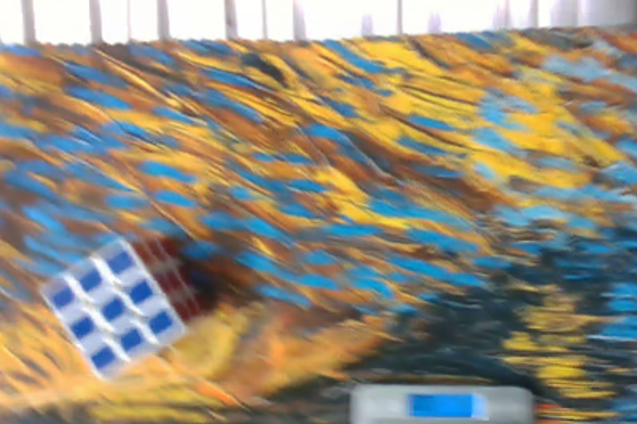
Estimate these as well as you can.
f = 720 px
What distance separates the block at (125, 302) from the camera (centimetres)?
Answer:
38.0
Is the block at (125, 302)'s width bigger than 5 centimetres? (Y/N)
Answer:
Y
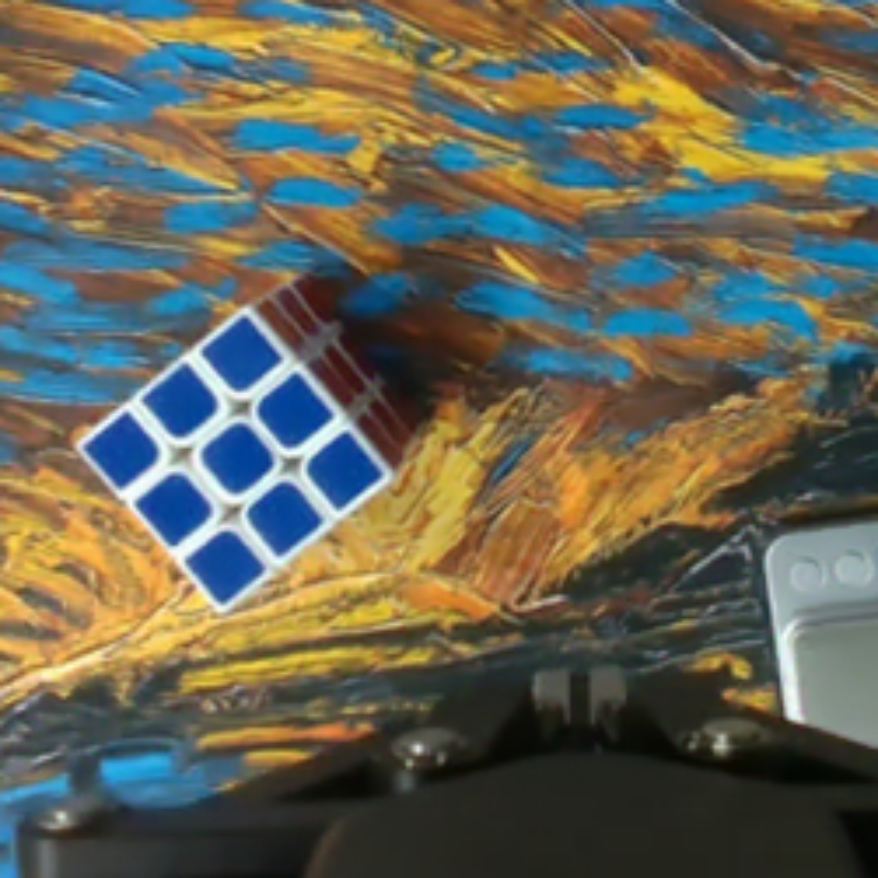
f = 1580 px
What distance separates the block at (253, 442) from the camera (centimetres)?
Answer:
37.6
